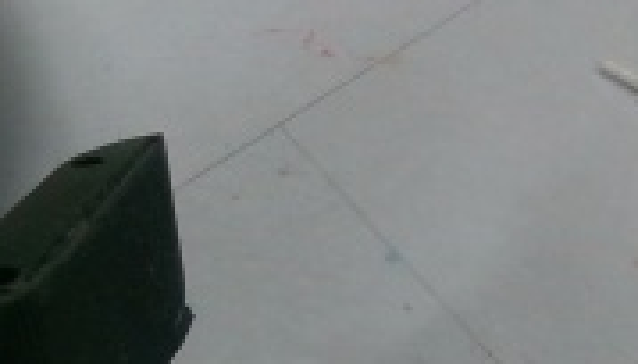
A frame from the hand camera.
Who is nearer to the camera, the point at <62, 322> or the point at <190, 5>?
The point at <62, 322>, by the look of it.
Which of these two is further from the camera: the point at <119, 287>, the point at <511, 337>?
The point at <511, 337> is more distant.
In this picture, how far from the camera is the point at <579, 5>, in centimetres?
Maybe 19.7 cm.
